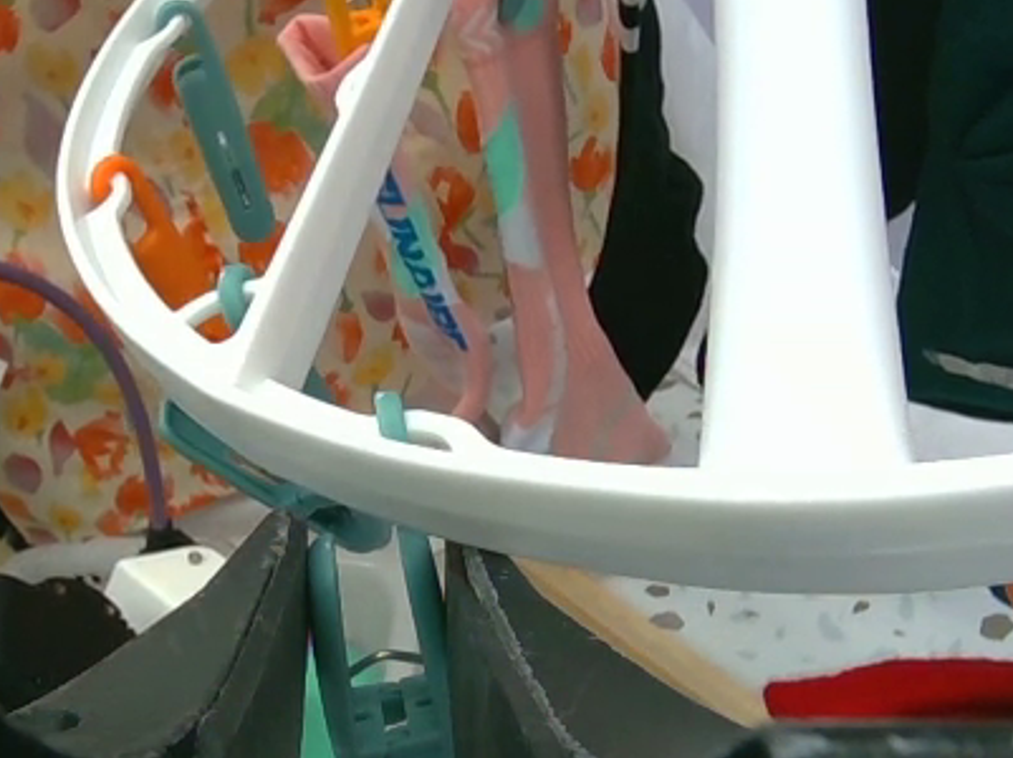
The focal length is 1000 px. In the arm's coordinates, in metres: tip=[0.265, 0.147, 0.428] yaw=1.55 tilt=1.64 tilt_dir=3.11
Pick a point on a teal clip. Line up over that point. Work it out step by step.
Teal clip: at (385, 726)
Going straight down, the gripper lands at: (377, 539)
Error right in the image ~ 0.000 m
Error up in the image ~ -0.026 m
Image right, in the arm's axes = (cos(yaw), sin(yaw)) = (cos(1.55), sin(1.55)) = (0.021, 1.000)
Image up, in the arm's axes = (-sin(yaw), cos(yaw)) = (-1.000, 0.021)
Move = error right * image right + error up * image up = 0.000 * (0.021, 1.000) + (-0.026) * (-1.000, 0.021) = (0.026, -0.001) m
Target = tip + move = (0.265, 0.147) + (0.026, -0.001) = (0.291, 0.146) m
Distance to move = sqrt(0.026**2 + (-0.001)**2) = 0.026 m
Lined up before moving (within 0.02 m)? 0.026 >= 0.02, so no
